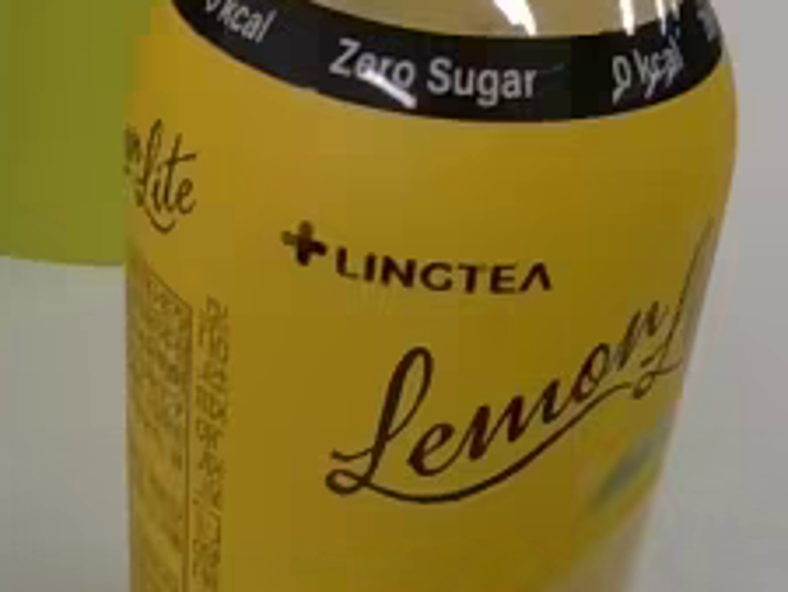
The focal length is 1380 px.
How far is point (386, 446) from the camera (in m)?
0.128
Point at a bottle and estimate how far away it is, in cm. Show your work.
Pixel: (443, 450)
Opposite edges: (127, 308), (702, 308)
Apparent size = 702 − 127 = 575 px
Physical size ≈ 5.8 cm
Depth = focal length × physical size ÷ apparent size = 1380 × 5.8 ÷ 575 = 13.9 cm
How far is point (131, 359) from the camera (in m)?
0.148
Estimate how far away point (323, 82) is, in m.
0.116
